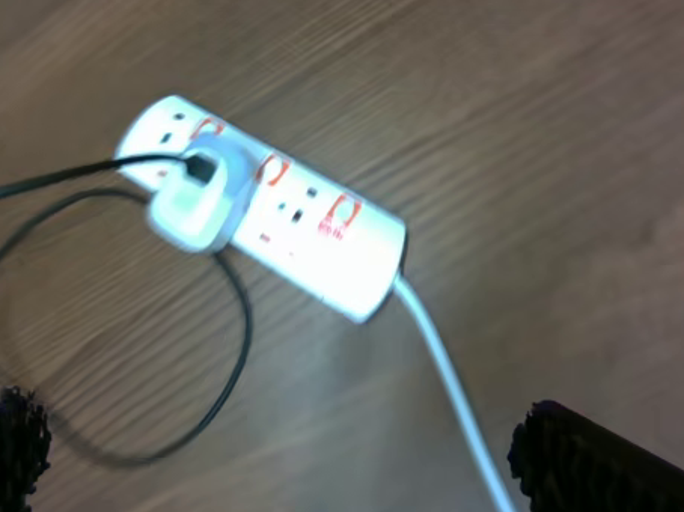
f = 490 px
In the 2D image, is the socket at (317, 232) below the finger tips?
no

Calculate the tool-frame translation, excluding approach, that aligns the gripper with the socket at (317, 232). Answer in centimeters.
right by 1.5, down by 4.8

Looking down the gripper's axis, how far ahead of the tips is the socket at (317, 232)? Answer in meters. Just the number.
0.208

